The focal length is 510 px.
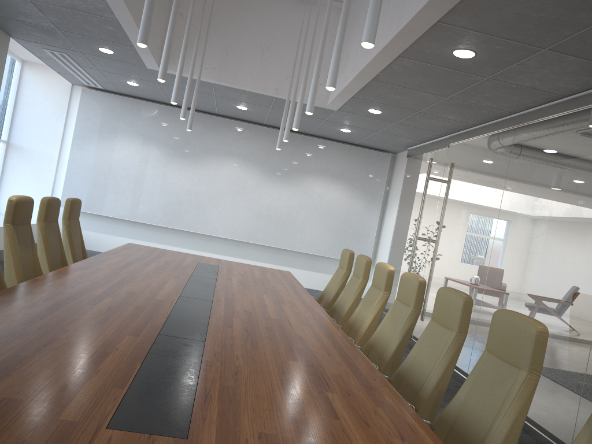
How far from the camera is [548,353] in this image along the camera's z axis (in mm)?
5079

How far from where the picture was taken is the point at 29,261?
473 cm

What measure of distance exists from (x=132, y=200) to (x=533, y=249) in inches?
307

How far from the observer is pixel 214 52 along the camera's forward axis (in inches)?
306

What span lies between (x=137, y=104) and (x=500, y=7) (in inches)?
326

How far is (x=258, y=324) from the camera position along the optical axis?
359 centimetres

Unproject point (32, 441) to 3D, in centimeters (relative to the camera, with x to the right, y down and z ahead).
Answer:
(-76, 64, 149)

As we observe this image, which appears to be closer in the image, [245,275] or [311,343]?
[311,343]

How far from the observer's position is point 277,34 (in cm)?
788

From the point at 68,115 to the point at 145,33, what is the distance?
8.04 meters

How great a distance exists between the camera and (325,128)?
9.97 metres

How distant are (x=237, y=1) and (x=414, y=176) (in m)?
4.52

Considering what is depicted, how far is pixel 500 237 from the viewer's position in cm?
637

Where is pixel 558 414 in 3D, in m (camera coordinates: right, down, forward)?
(2.45, 1.79, 4.77)

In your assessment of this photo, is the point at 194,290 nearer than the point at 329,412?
No

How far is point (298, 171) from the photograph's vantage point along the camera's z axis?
433 inches

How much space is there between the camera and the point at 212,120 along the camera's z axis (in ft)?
35.2

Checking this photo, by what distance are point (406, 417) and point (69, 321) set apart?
183cm

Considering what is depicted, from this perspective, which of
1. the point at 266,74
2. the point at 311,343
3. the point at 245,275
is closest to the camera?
the point at 311,343

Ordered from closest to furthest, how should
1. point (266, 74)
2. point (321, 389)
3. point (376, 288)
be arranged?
point (321, 389) < point (376, 288) < point (266, 74)

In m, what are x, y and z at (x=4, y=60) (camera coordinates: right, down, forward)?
(-4.28, -2.37, 7.53)

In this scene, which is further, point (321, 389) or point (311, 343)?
point (311, 343)

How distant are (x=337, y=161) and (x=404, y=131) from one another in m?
2.45
